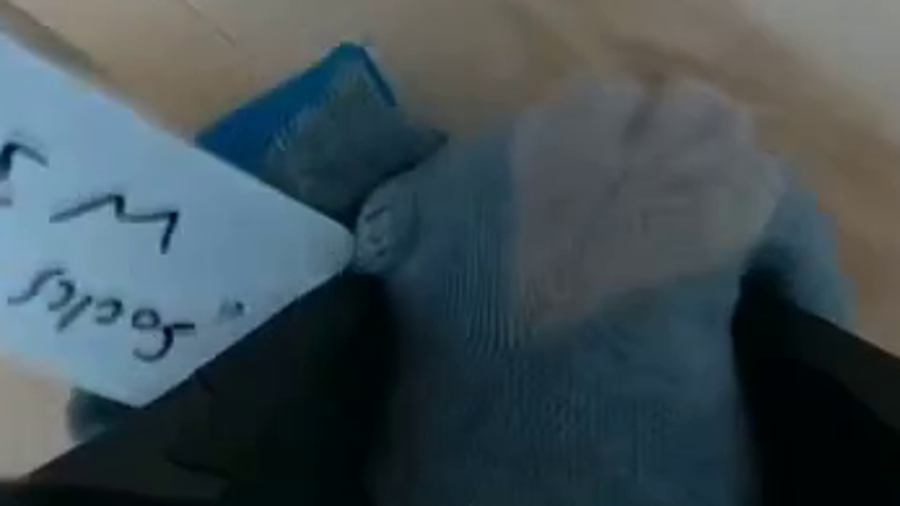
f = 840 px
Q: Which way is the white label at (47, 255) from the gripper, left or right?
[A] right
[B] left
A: [B] left
